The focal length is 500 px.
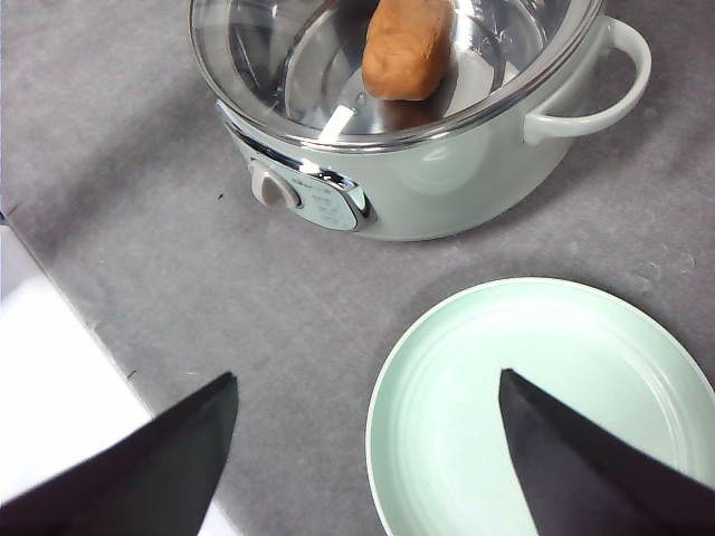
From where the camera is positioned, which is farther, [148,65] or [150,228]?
[148,65]

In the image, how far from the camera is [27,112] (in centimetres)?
51.6

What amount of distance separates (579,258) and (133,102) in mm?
423

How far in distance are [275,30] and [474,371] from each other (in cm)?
28.3

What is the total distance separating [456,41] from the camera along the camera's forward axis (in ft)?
1.249

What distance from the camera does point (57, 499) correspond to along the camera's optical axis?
72 millimetres

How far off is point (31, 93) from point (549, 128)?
52.6 cm

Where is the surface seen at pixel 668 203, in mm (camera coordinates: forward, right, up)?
(345, 204, 43)

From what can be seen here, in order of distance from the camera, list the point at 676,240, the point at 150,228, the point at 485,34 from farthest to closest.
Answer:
the point at 150,228 > the point at 485,34 > the point at 676,240

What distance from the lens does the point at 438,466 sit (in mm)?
317

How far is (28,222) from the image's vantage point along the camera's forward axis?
1.523 ft

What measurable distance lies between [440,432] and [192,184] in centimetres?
29.0

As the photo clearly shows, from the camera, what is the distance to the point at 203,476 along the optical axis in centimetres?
10.3

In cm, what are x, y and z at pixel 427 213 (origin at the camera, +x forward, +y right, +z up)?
(30.5, 3.6, 3.2)

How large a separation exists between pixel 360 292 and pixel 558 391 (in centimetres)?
14.8

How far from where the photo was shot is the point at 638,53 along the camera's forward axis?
9.96 inches

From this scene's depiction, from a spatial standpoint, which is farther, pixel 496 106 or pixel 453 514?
pixel 453 514

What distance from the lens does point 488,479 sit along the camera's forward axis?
0.310 m

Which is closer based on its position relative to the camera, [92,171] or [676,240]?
[676,240]

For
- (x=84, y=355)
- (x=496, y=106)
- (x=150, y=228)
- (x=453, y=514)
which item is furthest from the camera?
(x=150, y=228)

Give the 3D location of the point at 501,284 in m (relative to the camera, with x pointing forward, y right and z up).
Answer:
(0.324, 0.086, -0.011)

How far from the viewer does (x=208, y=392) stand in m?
0.111

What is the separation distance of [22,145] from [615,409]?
56.5cm
